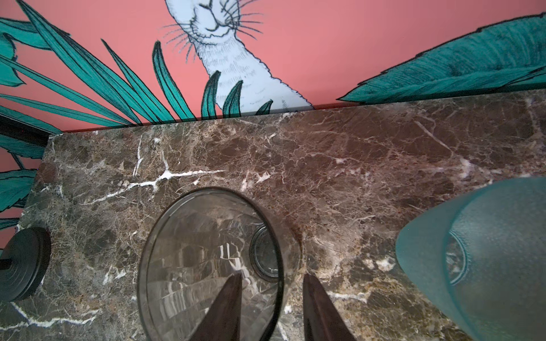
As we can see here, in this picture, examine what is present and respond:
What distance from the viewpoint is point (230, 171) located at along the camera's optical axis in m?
0.269

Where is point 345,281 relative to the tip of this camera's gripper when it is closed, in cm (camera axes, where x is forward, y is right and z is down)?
(10.2, 7.9, 5.0)

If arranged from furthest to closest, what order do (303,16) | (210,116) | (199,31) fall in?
(210,116) > (199,31) > (303,16)

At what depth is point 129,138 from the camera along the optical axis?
13.69 inches

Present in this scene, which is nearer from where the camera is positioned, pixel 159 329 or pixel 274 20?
pixel 159 329

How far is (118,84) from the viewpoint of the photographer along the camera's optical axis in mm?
269

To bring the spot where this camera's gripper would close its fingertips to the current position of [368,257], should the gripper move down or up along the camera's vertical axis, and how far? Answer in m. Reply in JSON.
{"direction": "down", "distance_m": 0.027}

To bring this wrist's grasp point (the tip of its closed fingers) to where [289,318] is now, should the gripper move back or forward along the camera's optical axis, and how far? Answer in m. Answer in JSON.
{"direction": "forward", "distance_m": 0.109}

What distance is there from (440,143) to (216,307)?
25.1cm

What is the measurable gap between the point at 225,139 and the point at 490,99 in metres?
0.307

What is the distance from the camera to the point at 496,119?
0.631 ft

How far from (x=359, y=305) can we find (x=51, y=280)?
475 mm

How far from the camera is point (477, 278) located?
166 millimetres

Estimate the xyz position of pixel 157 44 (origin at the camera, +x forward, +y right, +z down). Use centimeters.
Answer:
(20.5, -12.1, -13.2)

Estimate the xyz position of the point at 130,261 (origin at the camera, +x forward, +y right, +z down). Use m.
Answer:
(0.282, -0.206, 0.117)

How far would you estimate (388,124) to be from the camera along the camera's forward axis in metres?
0.221

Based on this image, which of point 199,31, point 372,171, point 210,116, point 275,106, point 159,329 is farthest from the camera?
point 210,116

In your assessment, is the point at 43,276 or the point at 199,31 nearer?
the point at 199,31

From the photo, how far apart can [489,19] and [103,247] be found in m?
0.519

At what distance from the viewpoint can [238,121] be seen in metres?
0.284

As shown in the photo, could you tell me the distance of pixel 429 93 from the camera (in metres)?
0.228

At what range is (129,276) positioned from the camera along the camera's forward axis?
0.276 metres

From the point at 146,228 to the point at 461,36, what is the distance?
41.8cm

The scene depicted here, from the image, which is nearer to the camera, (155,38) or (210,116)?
(155,38)

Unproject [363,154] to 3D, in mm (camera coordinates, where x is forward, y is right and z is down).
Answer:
(222, 108, -24)

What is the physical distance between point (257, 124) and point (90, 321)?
1.183ft

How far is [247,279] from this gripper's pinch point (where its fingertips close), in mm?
144
